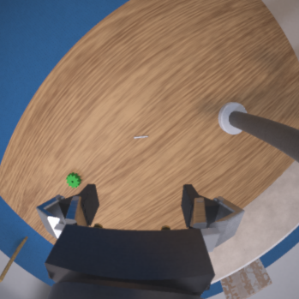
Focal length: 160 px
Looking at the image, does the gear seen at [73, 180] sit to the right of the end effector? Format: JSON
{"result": false}
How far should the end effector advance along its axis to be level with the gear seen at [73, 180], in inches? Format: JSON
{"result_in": 10.7}
